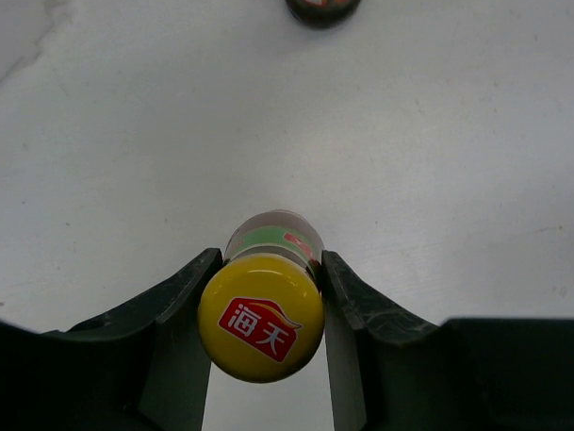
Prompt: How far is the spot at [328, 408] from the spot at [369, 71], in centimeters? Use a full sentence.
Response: A straight line from the spot at [328, 408] to the spot at [369, 71] would be 30.1 centimeters long.

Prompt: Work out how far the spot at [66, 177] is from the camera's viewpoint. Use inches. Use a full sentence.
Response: The spot at [66, 177] has a depth from the camera of 13.4 inches.

